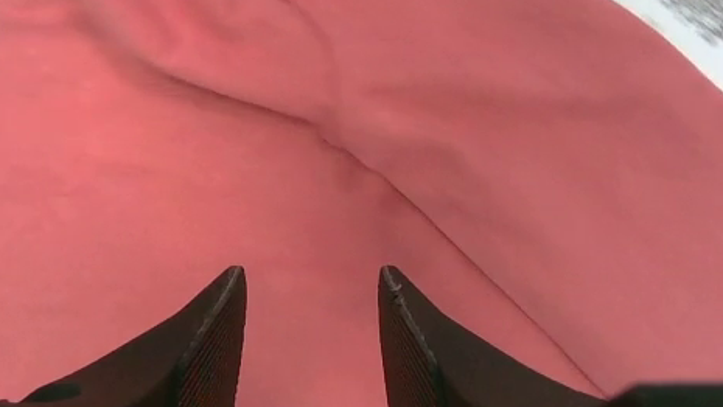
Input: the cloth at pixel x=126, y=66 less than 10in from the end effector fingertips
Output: yes
